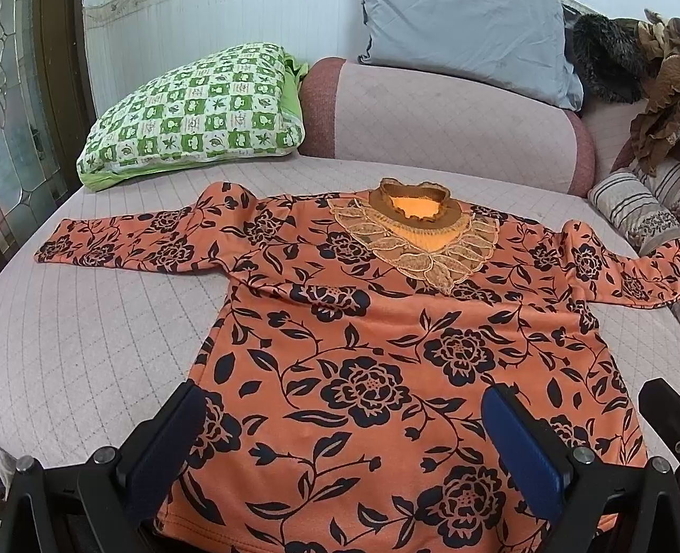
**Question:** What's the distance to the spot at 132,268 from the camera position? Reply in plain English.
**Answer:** 370mm, roughly.

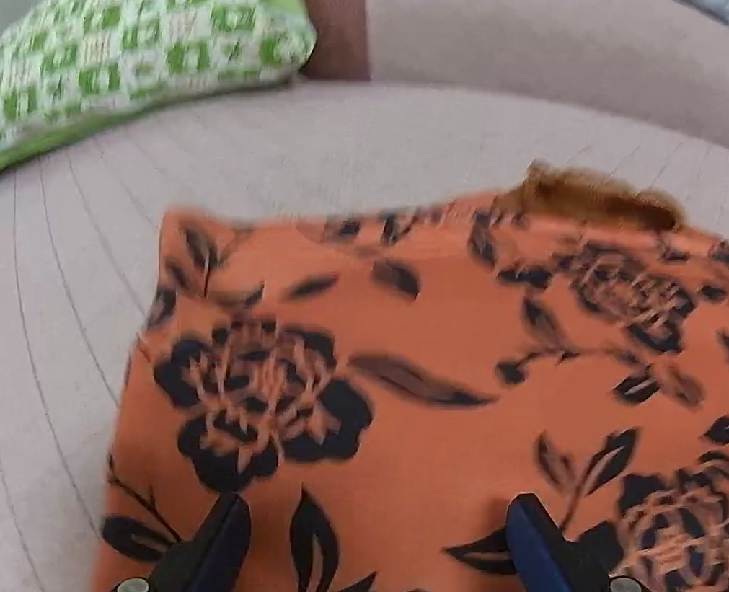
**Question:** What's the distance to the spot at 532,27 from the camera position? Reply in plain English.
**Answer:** 466mm, roughly.

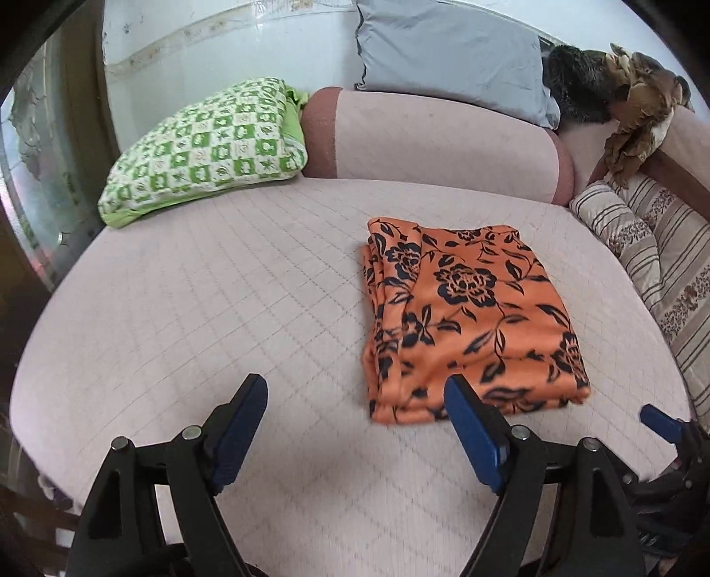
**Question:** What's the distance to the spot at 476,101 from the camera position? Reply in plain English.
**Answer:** 545mm, roughly.

